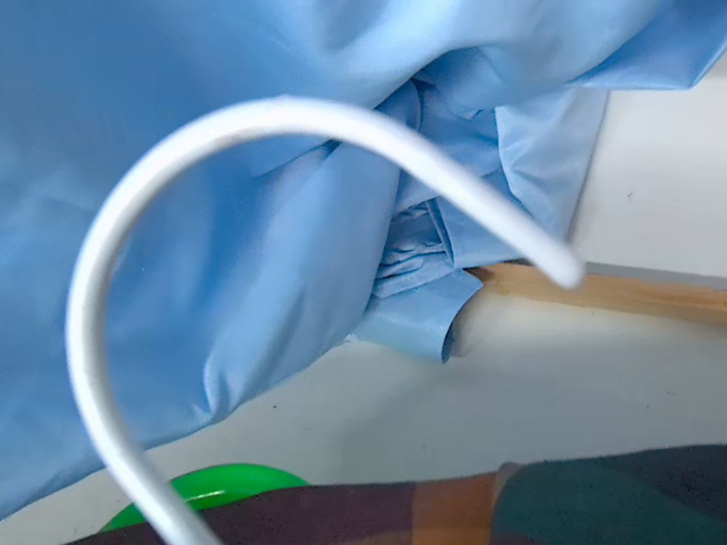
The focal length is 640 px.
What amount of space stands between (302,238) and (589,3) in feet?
0.49

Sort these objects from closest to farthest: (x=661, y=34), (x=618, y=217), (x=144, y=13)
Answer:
(x=144, y=13) < (x=661, y=34) < (x=618, y=217)

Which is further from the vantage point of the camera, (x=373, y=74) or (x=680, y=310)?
(x=680, y=310)

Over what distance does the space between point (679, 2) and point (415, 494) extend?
0.646 ft

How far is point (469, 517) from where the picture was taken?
0.600ft

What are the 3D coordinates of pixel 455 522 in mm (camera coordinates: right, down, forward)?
(27, 64, 183)

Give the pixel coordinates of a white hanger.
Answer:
[272,114]

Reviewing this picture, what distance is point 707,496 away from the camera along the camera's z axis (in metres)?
0.15

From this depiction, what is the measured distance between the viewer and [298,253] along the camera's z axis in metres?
0.28

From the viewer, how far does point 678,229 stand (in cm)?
32.2

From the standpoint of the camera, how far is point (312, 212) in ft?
0.97

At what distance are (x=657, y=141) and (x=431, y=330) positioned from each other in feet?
0.56

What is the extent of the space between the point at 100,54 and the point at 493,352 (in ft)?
0.71

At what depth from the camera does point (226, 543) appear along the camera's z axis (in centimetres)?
20.3

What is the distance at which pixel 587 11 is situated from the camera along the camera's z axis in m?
0.22

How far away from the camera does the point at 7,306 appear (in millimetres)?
224

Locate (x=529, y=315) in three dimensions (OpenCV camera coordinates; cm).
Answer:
(8.9, 2.1, 33.2)
